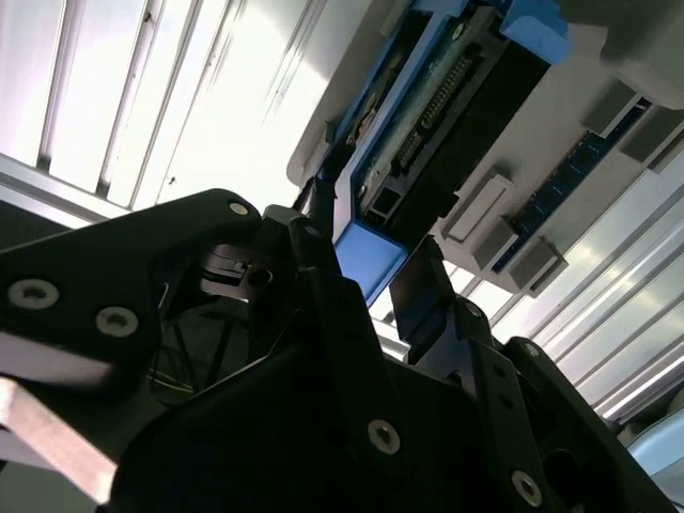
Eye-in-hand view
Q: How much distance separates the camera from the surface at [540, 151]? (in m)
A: 0.274 m
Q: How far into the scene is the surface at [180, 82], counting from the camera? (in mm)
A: 261 mm
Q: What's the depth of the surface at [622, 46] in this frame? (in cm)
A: 12.3 cm
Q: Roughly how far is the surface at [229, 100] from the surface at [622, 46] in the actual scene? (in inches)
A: 8.4 in
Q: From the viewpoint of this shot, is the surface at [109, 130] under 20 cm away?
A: No
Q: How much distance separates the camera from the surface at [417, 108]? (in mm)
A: 128 mm
